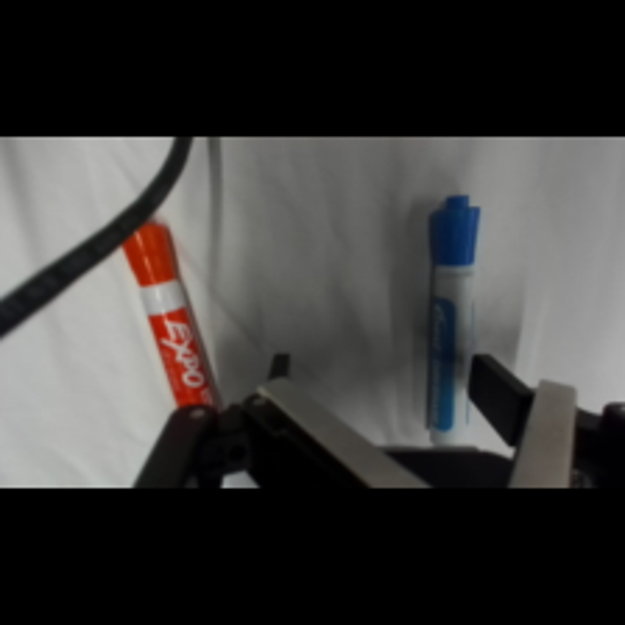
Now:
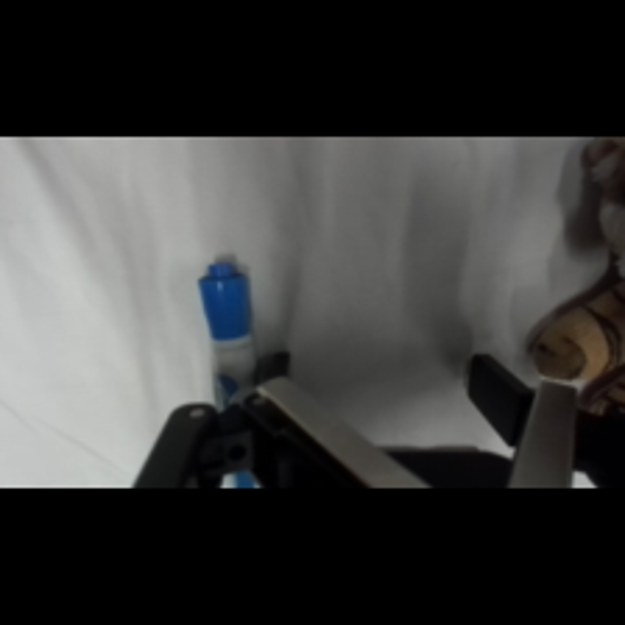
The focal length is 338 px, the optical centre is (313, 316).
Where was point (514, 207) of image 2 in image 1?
out of view
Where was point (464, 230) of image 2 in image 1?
out of view
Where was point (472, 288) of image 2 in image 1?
out of view
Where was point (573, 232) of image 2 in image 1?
out of view
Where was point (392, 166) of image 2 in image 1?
out of view
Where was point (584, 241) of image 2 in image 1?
out of view
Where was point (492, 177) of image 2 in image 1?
out of view
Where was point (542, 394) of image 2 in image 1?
on the gripper
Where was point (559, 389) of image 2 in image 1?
on the gripper
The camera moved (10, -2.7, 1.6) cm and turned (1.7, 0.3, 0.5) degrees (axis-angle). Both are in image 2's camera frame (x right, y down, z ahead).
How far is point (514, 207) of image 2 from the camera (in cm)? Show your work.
Match in image 1: out of view, so can't triangulate
Depth by eye: about 14.0 cm
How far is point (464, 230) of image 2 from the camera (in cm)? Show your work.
Match in image 1: out of view, so can't triangulate
Depth by eye: about 14.1 cm
